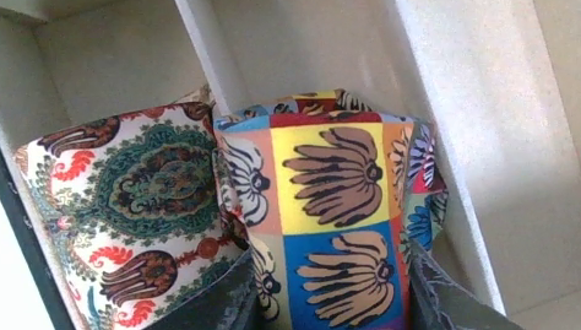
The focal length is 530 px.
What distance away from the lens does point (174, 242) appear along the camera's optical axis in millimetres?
143

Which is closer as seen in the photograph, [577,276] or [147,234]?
[147,234]

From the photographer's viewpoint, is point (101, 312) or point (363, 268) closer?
point (363, 268)

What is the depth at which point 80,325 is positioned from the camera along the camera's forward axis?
15.3cm

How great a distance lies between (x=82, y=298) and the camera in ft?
0.476

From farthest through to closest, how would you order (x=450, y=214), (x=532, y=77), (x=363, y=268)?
(x=532, y=77), (x=450, y=214), (x=363, y=268)

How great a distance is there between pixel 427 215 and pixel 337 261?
61 mm

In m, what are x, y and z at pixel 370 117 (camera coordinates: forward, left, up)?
(0.099, -0.015, 0.009)

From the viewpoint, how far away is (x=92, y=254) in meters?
0.143

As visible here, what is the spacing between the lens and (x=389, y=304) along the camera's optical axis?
9.4 centimetres

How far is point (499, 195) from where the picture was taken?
19.5 centimetres

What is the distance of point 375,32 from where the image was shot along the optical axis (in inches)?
7.61

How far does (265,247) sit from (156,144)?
0.186 ft

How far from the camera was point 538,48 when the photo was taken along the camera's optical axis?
19.1cm

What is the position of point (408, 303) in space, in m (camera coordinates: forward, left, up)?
(0.097, -0.022, -0.026)

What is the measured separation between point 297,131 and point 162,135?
59 mm
